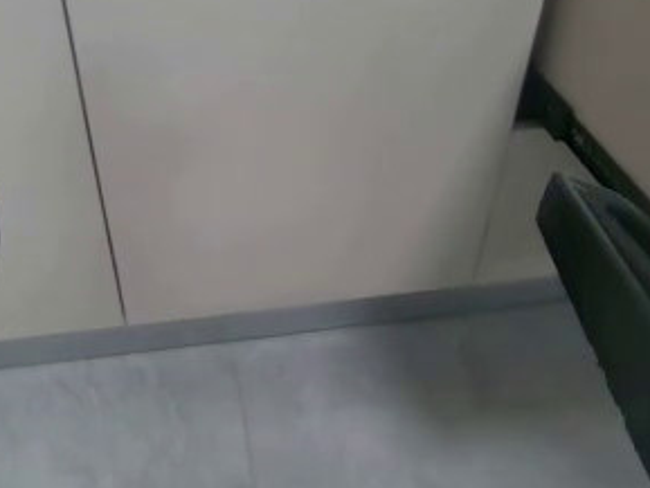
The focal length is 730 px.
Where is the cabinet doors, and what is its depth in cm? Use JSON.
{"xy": [246, 70], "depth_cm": 63.9}
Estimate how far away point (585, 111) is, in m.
0.63
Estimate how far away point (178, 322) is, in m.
0.96
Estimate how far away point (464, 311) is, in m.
1.00
